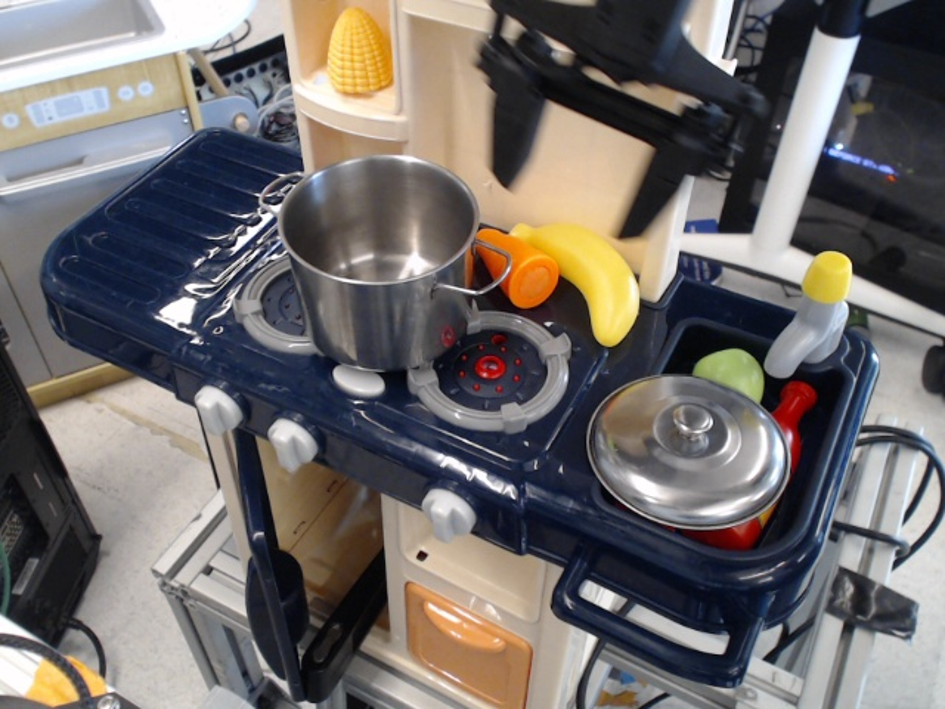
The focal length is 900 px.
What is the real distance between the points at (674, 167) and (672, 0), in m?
0.06
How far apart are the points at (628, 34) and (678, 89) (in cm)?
2.5
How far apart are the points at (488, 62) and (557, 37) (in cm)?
3.2
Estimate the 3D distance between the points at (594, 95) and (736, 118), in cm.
5.1
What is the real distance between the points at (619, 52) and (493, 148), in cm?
6.4
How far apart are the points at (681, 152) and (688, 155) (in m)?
0.003
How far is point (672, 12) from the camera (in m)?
0.29
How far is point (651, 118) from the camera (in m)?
0.32
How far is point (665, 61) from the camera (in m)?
0.31
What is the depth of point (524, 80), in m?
0.32
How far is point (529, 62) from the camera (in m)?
0.32
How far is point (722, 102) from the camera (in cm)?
30.5
